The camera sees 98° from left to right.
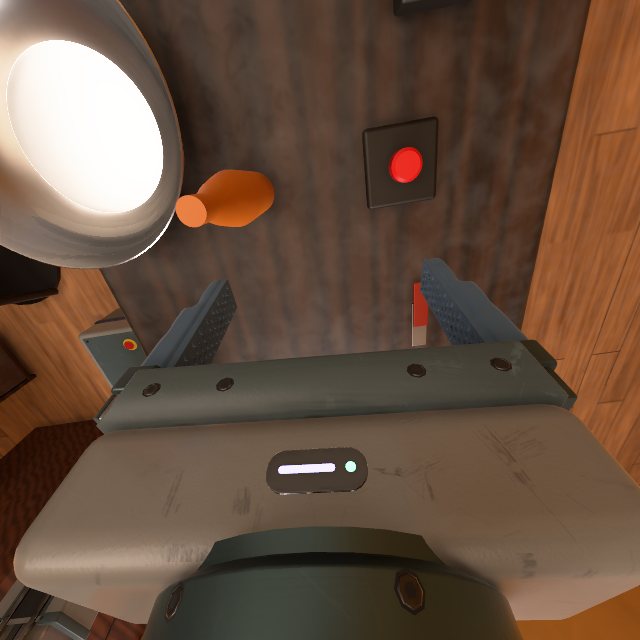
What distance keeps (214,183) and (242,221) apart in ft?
0.15

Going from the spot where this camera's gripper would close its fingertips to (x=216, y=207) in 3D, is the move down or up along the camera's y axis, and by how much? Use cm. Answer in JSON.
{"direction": "up", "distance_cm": 6.2}

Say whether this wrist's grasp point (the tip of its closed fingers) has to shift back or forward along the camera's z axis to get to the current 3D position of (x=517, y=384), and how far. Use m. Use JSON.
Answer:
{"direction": "back", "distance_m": 0.099}

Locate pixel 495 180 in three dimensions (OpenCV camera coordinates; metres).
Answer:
(0.253, -0.201, 0.398)

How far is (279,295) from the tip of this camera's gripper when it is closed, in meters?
0.32

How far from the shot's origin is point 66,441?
1401 mm

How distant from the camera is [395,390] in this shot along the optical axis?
6.6cm

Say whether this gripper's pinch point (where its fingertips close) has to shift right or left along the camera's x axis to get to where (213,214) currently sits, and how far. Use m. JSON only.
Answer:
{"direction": "left", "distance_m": 0.080}

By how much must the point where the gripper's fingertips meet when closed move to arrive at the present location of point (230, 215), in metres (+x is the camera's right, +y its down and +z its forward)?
(-0.078, -0.066, 0.068)

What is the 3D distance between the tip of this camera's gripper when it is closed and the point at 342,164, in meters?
0.30

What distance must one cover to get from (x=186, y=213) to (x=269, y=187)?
0.674ft

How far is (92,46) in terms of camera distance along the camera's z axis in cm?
31.4

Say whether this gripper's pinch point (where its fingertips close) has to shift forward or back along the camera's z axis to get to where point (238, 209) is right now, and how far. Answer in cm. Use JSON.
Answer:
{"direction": "forward", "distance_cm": 7.6}

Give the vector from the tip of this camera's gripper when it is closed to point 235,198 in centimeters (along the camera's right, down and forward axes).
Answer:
(-7.4, -8.1, 7.0)

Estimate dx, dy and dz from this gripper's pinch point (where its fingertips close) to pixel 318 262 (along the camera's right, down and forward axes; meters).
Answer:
(-0.005, -0.072, 0.284)

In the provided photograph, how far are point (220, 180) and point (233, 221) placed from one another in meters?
0.03

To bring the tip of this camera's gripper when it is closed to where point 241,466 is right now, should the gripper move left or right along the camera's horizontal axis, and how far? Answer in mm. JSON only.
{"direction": "left", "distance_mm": 18}

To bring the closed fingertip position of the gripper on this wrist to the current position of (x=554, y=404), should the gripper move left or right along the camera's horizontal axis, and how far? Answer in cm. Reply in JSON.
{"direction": "right", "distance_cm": 4.9}

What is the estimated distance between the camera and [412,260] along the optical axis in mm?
449

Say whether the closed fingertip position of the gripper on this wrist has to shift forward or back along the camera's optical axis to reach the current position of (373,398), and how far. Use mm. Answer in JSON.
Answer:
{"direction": "back", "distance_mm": 98}
